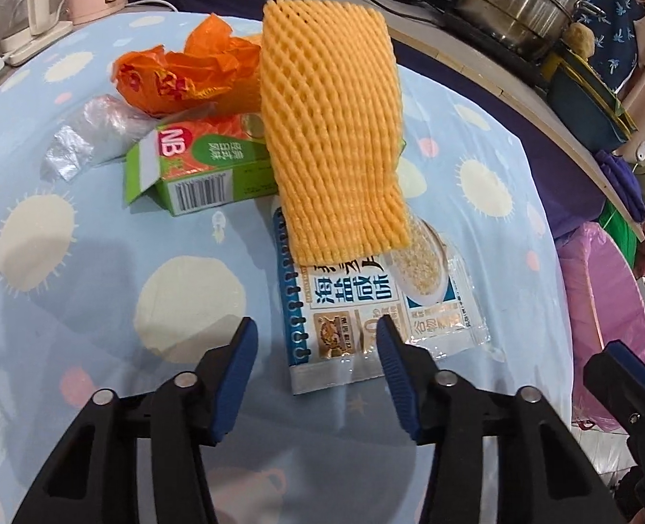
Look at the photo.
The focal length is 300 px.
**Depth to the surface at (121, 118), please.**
About 12.4 centimeters.

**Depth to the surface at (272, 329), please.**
About 13.2 centimeters.

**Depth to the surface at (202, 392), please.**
About 7.4 centimeters.

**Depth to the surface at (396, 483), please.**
About 11.2 centimeters.

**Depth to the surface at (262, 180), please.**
About 15.3 centimeters.

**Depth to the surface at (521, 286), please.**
About 19.4 centimeters.

